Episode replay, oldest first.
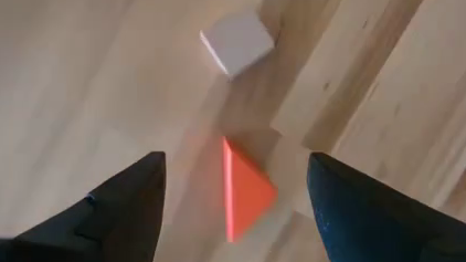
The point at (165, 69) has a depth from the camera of 0.21m.
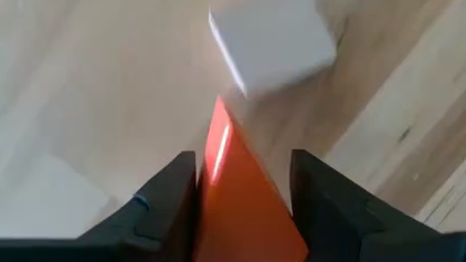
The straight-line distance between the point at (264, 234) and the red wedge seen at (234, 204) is 0.01m.
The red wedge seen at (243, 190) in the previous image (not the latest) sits 0.21m from the camera.
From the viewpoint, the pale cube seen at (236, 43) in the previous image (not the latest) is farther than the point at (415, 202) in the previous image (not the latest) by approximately 0.11m.
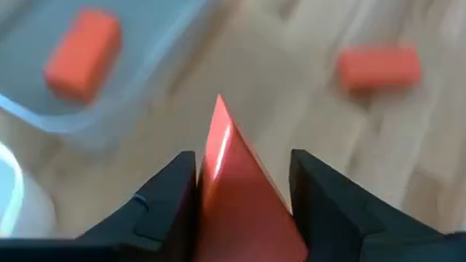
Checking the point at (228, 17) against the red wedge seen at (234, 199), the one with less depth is the red wedge seen at (234, 199).
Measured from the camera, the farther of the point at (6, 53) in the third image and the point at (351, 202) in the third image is the point at (6, 53) in the third image.
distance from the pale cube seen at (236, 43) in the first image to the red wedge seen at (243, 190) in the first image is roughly 0.08m
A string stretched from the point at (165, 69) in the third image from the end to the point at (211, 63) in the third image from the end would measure 0.03m.
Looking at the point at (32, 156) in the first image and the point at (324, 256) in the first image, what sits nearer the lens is the point at (32, 156) in the first image.
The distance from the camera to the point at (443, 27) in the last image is 0.32m.
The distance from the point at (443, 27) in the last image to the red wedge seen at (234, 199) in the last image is 0.32m.
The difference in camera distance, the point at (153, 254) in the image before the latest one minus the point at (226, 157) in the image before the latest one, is -0.02m.
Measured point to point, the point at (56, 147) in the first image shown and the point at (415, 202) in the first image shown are 0.20m apart.
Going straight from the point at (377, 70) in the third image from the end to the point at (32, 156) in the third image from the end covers 0.22m.
